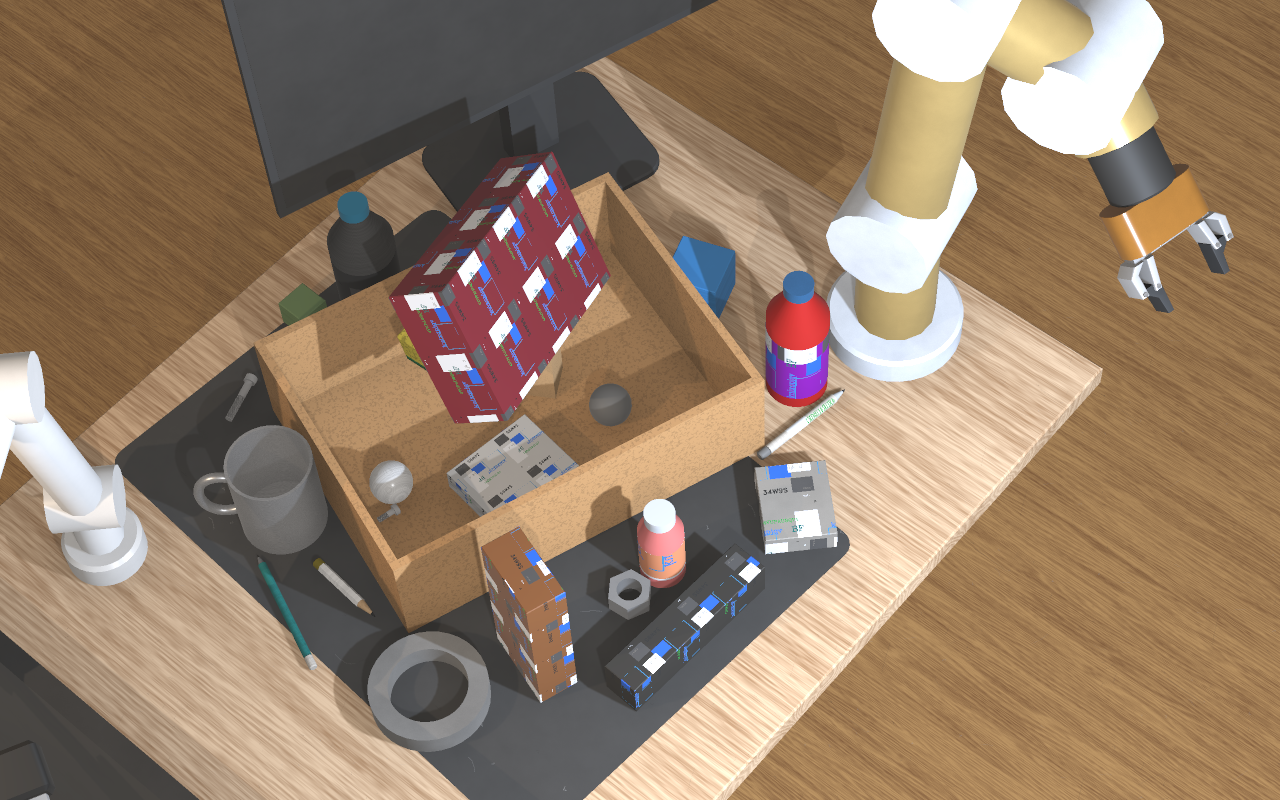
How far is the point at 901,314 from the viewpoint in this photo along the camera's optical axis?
246.9cm

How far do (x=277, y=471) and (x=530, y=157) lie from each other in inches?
15.68

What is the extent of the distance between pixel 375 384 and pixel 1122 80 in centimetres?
82.9

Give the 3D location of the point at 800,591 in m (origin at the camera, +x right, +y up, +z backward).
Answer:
(0.154, -0.184, -2.391)

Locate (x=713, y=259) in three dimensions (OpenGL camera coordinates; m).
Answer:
(0.075, 0.143, -2.543)

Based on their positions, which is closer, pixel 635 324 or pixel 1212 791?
pixel 635 324

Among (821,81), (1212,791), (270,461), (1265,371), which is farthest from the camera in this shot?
(821,81)

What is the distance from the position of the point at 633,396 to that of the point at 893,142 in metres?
0.421

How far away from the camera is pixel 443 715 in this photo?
2333 millimetres

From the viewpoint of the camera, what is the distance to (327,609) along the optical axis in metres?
2.400

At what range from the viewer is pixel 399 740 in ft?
7.566

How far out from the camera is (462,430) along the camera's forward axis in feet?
8.217

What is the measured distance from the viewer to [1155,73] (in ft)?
12.751

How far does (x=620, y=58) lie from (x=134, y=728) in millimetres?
1873

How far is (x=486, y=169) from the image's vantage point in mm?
2680

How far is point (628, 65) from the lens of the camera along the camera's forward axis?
12.923 ft

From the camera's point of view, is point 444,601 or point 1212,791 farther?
point 1212,791

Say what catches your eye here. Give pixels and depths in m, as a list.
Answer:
- box (685,627): 2.325 m
